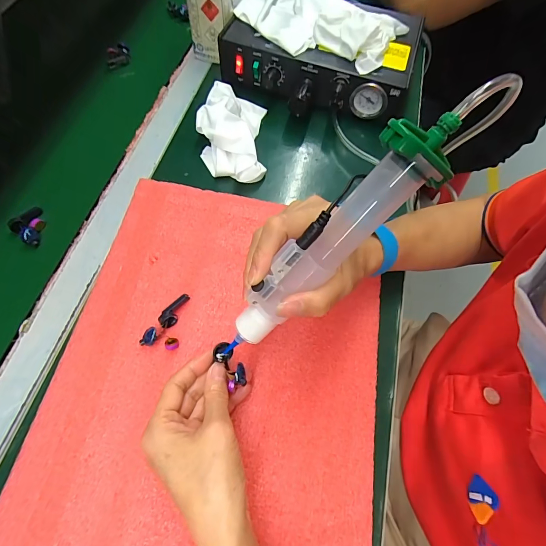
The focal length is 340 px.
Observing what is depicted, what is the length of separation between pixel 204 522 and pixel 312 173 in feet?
1.137

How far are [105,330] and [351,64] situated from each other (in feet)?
1.283

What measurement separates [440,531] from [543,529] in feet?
0.331

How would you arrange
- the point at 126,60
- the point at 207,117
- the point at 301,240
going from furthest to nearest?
the point at 126,60, the point at 207,117, the point at 301,240

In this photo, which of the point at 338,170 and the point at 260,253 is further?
the point at 338,170

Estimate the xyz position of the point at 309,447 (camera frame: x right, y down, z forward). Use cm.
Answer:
(2.9, 13.8, 27.2)

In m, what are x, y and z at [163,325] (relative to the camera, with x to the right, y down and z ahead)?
(-0.095, 0.046, 0.298)

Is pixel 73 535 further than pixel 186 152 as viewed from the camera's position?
No

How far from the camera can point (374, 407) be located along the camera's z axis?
0.288 metres

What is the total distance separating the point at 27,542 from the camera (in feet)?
0.769

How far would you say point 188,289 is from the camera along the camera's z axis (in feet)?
1.060

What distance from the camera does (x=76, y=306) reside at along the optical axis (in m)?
0.319

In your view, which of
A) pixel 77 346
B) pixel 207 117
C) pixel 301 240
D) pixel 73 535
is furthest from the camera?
pixel 207 117

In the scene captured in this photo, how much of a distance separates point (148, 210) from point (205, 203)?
60 millimetres

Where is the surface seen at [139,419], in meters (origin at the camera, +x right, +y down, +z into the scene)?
(-0.106, 0.116, 0.273)

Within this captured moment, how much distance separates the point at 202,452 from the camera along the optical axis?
21.3 cm

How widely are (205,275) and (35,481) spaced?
201 millimetres

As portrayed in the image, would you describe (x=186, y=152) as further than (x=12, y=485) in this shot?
Yes

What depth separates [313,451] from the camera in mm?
271

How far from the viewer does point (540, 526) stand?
17.9 cm

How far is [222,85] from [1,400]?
38.5 cm

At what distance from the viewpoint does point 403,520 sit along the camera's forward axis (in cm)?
34.3

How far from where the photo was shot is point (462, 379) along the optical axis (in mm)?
278
